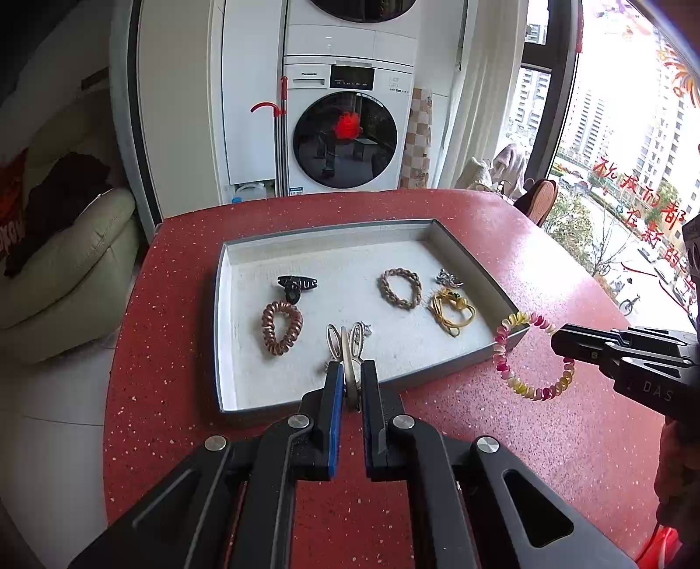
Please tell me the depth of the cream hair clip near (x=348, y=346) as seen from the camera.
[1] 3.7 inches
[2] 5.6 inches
[2]
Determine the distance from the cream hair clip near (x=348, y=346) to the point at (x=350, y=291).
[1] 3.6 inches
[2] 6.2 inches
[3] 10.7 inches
[2]
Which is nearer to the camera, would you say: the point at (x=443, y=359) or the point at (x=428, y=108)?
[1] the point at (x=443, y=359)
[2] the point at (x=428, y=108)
[1]
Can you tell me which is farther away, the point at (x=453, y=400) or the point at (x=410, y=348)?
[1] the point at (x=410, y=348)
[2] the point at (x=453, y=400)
[1]
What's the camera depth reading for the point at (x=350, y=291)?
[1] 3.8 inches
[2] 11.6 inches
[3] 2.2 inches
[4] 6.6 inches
[2]
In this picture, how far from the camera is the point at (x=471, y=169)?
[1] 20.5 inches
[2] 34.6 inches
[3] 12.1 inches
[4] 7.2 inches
[2]
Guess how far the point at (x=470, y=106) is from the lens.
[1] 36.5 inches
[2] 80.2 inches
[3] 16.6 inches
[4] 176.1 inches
[1]
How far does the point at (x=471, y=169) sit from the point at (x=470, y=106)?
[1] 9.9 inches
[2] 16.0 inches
[2]
